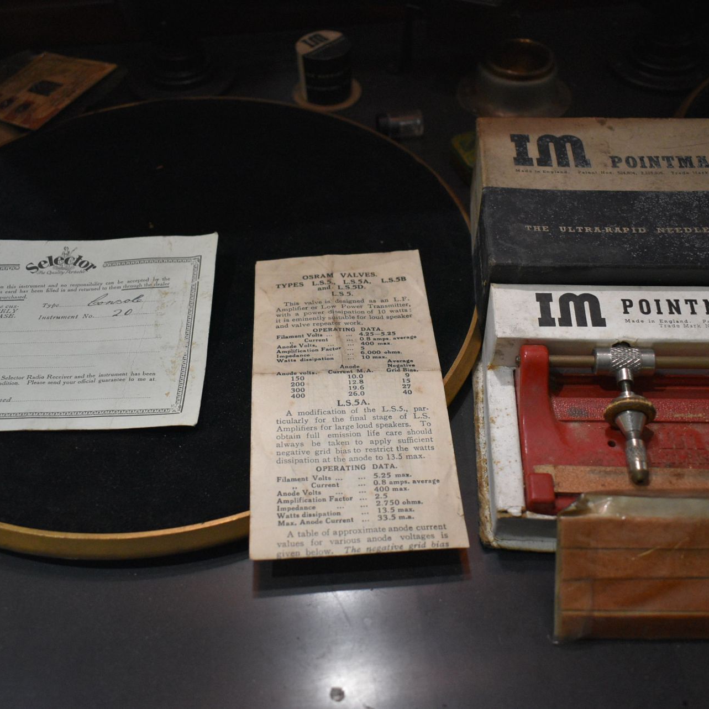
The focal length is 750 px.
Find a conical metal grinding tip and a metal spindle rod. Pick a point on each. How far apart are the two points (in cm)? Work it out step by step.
Conical metal grinding tip: at (634, 445), depth ≈ 29.3 cm
Metal spindle rod: at (689, 361), depth ≈ 31.0 cm
Offset in the image plane ≈ 4.4 cm
Depth offset = 31.0 − 29.3 = 1.7 cm
Distance = √(offset in the image plane² + depth offset²) = √(4.4² + 1.7²) = 4.7 cm
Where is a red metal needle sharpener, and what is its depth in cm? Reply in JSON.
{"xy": [684, 431], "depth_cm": 31.2}
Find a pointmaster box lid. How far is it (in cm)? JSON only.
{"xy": [650, 204], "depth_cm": 33.9}
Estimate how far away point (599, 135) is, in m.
0.369
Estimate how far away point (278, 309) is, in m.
0.362
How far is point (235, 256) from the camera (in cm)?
38.7
